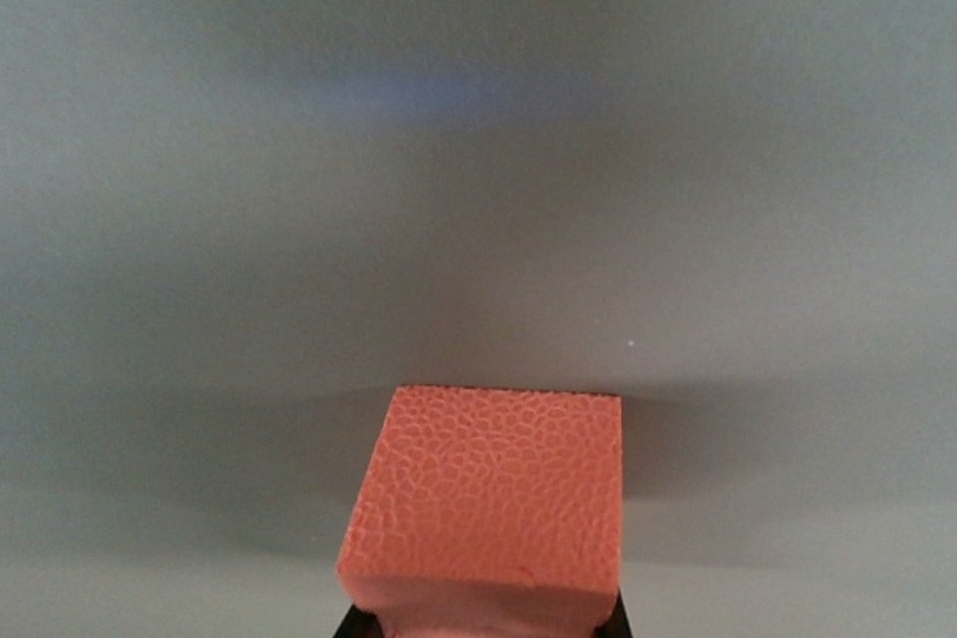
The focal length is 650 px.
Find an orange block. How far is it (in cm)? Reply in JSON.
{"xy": [483, 541], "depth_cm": 13.4}
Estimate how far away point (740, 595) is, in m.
0.211
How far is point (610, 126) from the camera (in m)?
0.123
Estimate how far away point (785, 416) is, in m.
0.163
